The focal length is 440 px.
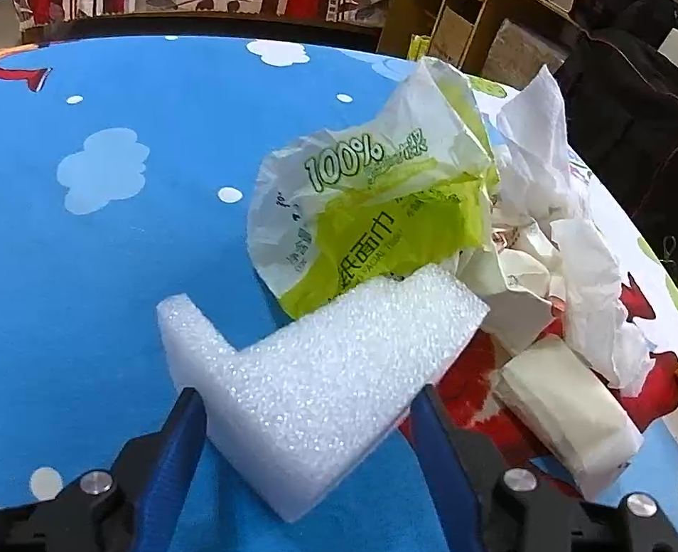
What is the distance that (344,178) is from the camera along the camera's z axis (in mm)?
150

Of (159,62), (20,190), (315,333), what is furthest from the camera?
(159,62)

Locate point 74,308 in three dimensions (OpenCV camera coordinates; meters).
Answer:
(-0.108, 0.013, 0.156)

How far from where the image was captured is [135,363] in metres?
0.149

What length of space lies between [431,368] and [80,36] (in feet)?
7.840

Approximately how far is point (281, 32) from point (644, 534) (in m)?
2.446

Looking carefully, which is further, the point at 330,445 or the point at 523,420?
the point at 523,420

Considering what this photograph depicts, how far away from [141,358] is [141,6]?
2116 millimetres

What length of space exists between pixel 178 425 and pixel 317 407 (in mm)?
32

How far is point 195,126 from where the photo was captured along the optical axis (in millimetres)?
261

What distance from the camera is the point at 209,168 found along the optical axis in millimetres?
235

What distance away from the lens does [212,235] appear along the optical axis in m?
0.201

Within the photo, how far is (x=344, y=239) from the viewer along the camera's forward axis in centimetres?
15.9

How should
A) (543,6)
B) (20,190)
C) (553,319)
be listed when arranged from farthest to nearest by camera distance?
(543,6) > (20,190) > (553,319)

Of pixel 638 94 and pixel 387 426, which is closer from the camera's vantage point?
pixel 387 426

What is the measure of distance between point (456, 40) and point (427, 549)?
162.9 centimetres

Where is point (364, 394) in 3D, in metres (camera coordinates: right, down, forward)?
(0.006, 0.028, 0.102)

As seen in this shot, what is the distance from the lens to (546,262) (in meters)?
0.201

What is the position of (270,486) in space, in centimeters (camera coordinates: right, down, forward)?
(-1.7, 5.3, 10.1)

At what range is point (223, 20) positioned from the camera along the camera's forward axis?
2035 mm

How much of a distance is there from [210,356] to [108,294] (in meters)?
0.092

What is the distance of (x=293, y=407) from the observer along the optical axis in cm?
9.6

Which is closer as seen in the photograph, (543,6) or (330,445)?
(330,445)
